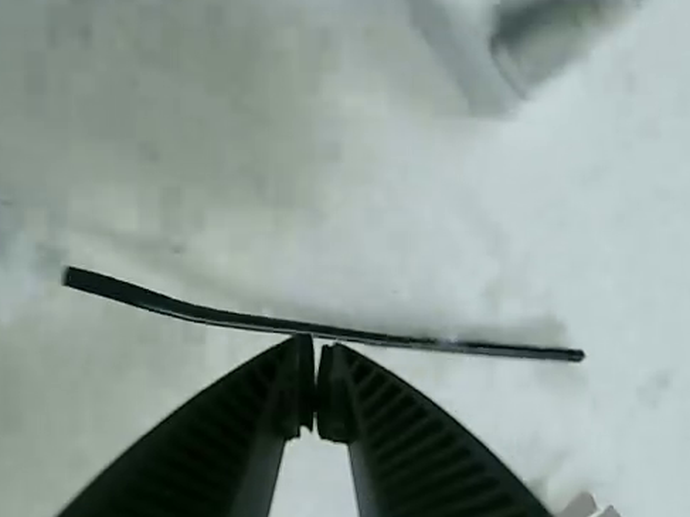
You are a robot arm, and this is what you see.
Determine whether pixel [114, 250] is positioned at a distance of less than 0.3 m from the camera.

yes

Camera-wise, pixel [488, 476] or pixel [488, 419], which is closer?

Should be pixel [488, 476].

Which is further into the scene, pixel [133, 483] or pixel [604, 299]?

Pixel [604, 299] lies farther out.

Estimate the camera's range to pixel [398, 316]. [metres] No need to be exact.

Pixel [398, 316] sits about 0.16 m away.

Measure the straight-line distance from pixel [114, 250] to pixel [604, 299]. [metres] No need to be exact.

That's roughly 0.12 m.

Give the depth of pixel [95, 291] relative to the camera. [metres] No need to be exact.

0.15 m from the camera.

